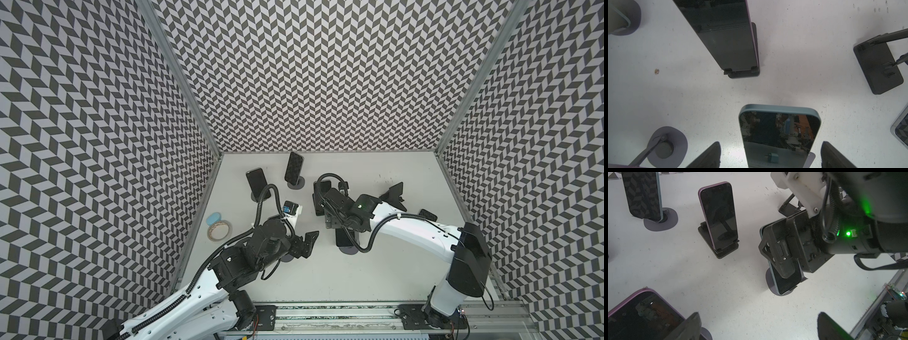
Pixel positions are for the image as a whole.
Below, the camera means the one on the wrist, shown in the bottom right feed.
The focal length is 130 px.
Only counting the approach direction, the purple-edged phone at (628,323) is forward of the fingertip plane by 2.2 cm.
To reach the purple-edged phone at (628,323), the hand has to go left.
